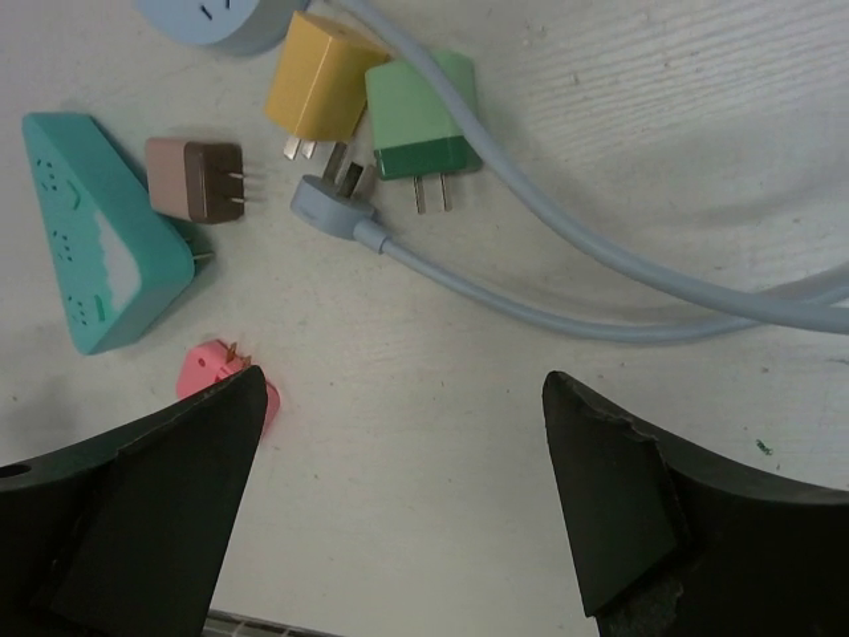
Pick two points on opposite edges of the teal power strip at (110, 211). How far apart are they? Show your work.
Actual size ~ 13.4 cm
Edge pixels: (88, 117), (140, 335)
Size in the image = sqrt((140 - 88)**2 + (335 - 117)**2) = 224 px
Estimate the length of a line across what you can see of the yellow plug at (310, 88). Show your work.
Actual size ~ 3.9 cm
Edge pixels: (276, 73), (362, 112)
Size in the image = sqrt((362 - 276)**2 + (112 - 73)**2) = 94 px
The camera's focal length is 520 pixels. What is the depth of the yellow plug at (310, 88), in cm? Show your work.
Distance from the camera = focal length * actual size / size in the image = 520 * 3.9 / 94 = 21.6 cm
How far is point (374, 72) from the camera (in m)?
0.20
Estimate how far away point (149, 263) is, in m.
0.27
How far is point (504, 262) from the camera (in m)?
0.23
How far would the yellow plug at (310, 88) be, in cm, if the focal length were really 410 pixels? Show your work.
Distance from the camera = focal length * actual size / size in the image = 410 * 3.9 / 94 = 17.0 cm
